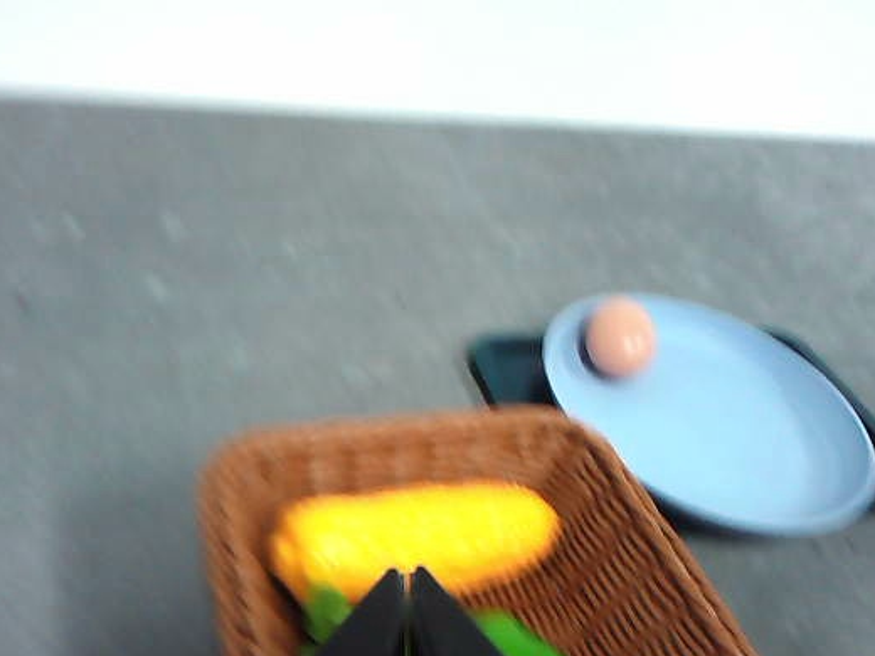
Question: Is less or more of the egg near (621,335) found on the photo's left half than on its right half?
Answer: Less.

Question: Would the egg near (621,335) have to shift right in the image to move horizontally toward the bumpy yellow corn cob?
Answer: No.

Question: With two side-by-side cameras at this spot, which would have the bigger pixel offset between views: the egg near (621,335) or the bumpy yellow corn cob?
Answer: The bumpy yellow corn cob.

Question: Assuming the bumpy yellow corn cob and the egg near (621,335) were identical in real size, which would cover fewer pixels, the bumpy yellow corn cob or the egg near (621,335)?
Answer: The egg.

